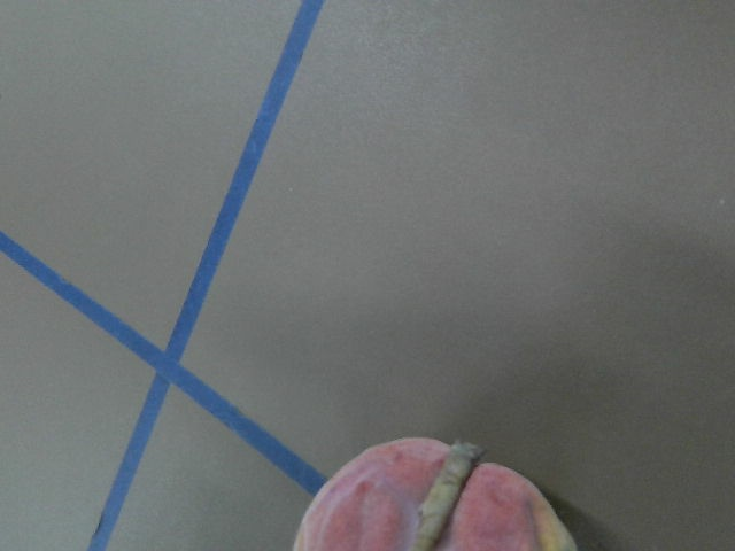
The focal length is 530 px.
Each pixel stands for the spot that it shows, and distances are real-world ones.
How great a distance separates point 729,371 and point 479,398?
2.96 inches

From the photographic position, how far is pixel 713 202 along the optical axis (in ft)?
0.515

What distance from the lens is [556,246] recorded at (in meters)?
0.175

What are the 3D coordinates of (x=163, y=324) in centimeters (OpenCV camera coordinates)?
(-9.5, 2.4, 24.7)

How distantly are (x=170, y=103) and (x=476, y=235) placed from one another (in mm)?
158

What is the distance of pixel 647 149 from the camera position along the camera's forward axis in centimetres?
16.4

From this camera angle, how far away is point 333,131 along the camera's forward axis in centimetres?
21.1

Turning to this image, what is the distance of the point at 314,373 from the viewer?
21.3cm

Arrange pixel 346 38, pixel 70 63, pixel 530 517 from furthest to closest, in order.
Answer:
pixel 70 63
pixel 346 38
pixel 530 517

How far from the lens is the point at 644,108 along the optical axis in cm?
16.5

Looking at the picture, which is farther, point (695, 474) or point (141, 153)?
point (141, 153)

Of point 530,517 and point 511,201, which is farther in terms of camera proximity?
point 511,201

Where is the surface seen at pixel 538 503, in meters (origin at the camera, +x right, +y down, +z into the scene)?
(0.048, 0.065, 0.149)

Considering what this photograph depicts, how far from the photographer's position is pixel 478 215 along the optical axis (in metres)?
0.186

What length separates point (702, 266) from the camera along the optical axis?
0.158 metres

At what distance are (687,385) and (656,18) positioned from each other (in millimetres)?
113

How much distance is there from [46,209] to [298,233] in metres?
0.159

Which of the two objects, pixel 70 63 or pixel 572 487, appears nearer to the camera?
pixel 572 487

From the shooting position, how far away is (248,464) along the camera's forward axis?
0.740 feet

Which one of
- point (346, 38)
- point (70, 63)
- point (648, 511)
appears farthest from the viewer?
point (70, 63)

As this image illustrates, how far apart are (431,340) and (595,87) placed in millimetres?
101

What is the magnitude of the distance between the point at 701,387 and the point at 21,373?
0.319 metres

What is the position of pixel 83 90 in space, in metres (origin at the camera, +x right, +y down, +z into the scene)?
(-0.147, -0.095, 0.272)
